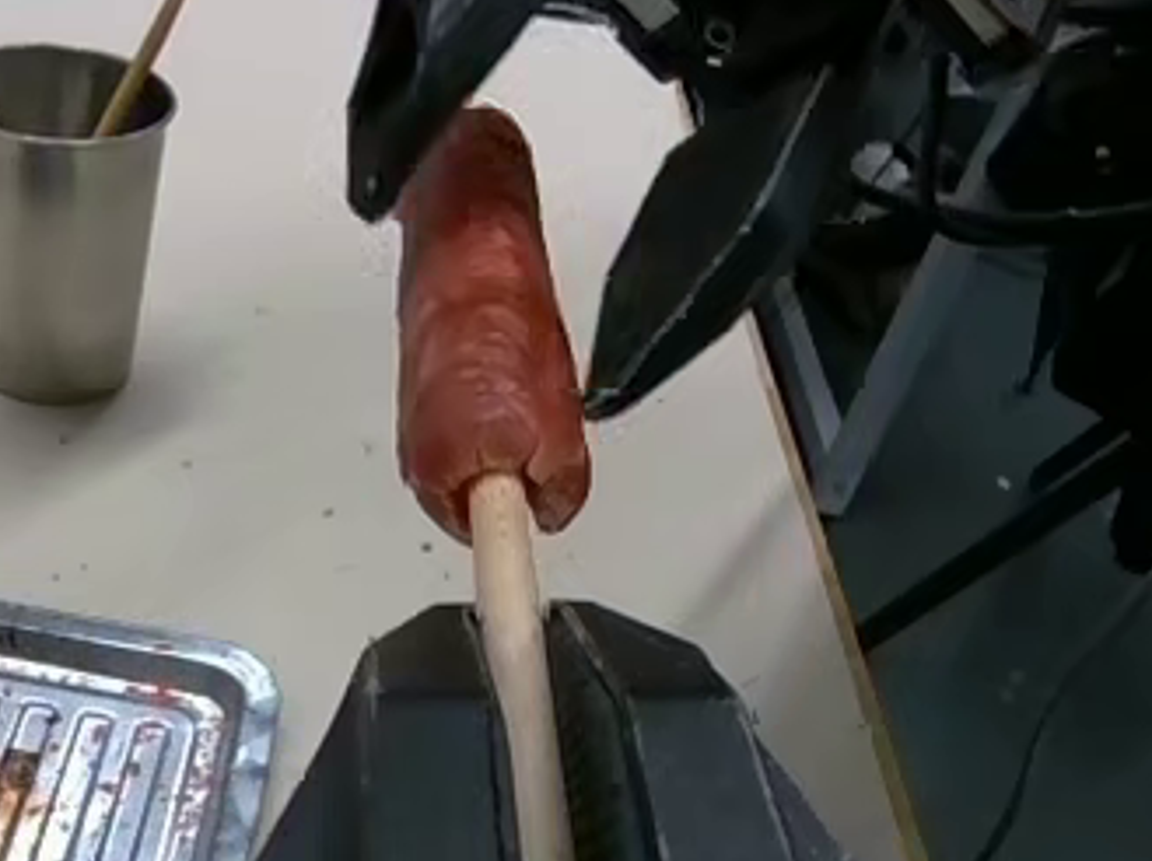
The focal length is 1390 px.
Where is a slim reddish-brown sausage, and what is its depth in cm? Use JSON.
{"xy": [491, 390], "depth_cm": 12.3}
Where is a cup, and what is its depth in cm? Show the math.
Pixel: (54, 204)
Edge pixels: (7, 394), (64, 52)
Apparent span = √((64 - 7)² + (394 - 52)²) = 347 px
Real span ≈ 10.2 cm
Depth = focal length · real span / apparent span = 1390 · 10.2 / 347 = 40.9 cm
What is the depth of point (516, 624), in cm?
9.9
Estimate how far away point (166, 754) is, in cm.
31.5
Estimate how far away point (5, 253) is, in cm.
39.6
